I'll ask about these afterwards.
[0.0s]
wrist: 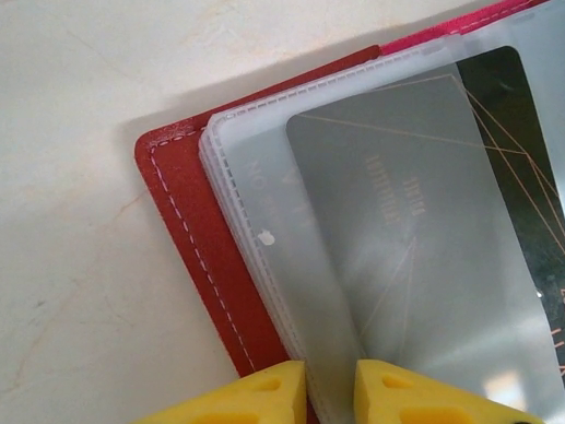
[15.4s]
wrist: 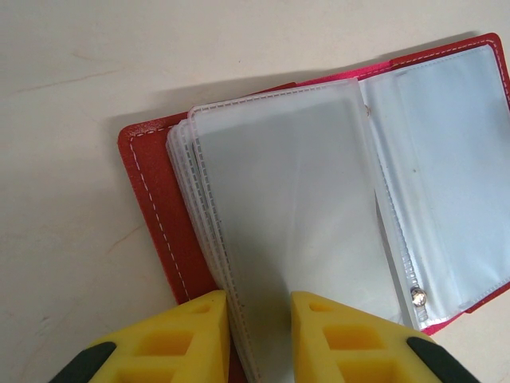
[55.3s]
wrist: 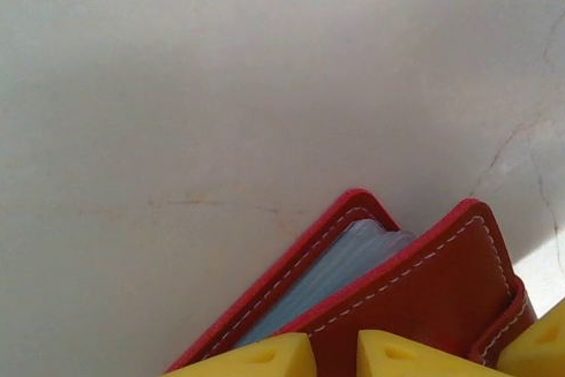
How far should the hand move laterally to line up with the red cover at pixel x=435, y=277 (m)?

0.023 right

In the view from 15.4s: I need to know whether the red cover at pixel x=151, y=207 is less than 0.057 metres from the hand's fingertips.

Yes

